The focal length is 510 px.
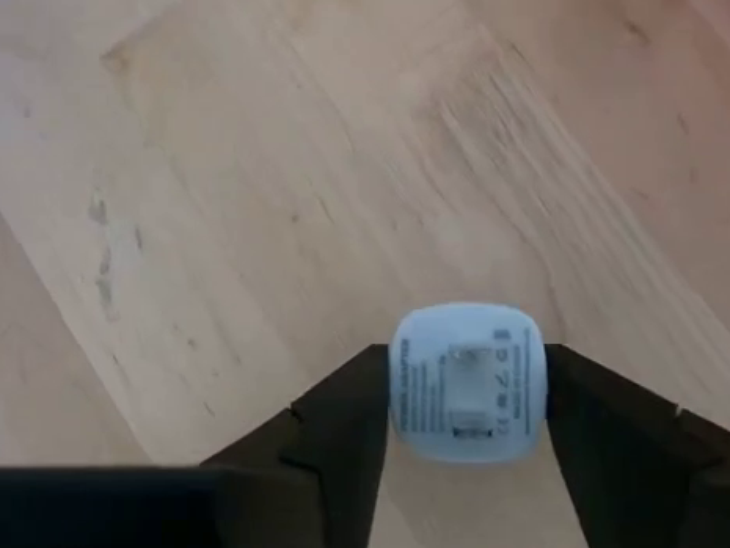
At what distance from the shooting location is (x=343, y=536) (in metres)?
0.070

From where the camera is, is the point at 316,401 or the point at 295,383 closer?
the point at 316,401

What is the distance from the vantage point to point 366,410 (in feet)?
0.261

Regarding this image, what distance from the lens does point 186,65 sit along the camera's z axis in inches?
5.77

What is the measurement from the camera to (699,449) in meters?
0.058

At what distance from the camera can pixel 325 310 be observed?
0.131 metres

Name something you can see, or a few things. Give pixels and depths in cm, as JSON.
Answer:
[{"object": "small pale-blue rounded block", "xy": [468, 382], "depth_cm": 9.4}]

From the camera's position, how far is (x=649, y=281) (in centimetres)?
11.8

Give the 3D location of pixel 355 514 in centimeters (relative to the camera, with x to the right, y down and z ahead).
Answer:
(-0.1, 3.6, 7.6)

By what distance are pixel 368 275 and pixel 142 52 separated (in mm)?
91

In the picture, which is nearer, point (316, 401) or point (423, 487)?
point (316, 401)

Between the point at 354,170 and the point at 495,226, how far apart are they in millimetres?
40

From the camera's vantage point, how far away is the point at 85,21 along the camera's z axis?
154 mm

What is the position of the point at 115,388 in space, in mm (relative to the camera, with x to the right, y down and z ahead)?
(-65, 30, 139)

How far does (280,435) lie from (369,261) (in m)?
0.070

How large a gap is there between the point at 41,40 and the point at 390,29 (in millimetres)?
100

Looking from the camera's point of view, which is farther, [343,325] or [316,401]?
[343,325]

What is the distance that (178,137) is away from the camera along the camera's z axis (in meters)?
0.144
